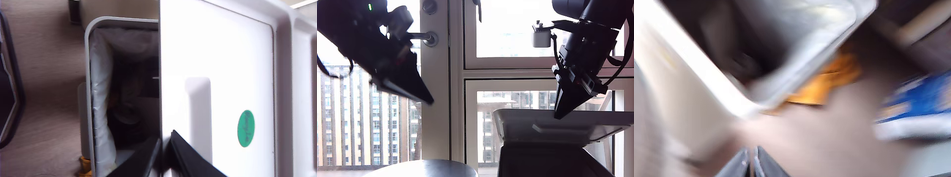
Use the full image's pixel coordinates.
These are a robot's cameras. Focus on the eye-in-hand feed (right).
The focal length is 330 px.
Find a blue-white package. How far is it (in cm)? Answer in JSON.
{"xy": [925, 107], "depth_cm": 106.7}
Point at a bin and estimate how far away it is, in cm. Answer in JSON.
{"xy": [823, 46], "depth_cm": 36.8}
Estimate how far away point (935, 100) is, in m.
1.053
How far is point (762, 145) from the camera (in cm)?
105.6
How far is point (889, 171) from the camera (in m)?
1.164
